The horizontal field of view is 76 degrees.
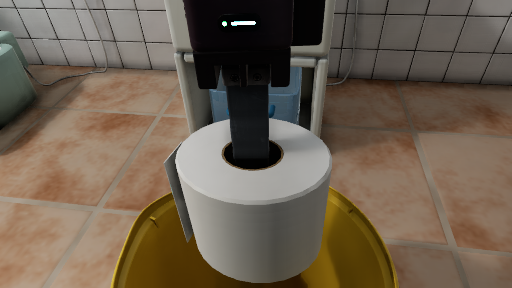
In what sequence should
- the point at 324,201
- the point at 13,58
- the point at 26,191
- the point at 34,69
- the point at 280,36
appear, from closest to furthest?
1. the point at 280,36
2. the point at 324,201
3. the point at 26,191
4. the point at 13,58
5. the point at 34,69

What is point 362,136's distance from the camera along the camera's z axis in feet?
2.642

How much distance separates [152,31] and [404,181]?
83.7 cm

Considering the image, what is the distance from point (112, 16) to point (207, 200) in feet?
3.298

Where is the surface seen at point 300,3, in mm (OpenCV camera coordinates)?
(24, -76, 178)

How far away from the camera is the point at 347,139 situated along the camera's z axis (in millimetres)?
798

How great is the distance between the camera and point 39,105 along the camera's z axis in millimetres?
967

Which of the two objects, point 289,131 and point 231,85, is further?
point 289,131

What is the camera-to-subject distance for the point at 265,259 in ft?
0.767

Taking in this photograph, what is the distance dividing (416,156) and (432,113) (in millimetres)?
196

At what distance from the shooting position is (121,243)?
0.594m

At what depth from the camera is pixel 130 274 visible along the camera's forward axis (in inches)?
12.15

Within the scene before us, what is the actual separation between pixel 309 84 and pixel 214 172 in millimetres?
687

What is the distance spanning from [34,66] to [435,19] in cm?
129.9

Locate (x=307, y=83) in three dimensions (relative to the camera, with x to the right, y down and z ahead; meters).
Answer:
(0.134, -0.158, 0.859)

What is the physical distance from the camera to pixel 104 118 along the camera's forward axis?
90.3 centimetres

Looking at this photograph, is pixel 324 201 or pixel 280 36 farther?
pixel 324 201

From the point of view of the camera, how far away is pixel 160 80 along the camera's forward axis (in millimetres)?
1059

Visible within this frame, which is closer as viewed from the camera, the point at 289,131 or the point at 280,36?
the point at 280,36

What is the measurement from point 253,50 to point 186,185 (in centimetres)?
10.3

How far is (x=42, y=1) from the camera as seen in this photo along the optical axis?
40.24 inches

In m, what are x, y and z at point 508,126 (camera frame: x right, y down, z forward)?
(0.626, -0.043, 0.816)

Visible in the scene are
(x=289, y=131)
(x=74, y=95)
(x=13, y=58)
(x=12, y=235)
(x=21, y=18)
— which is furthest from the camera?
(x=21, y=18)
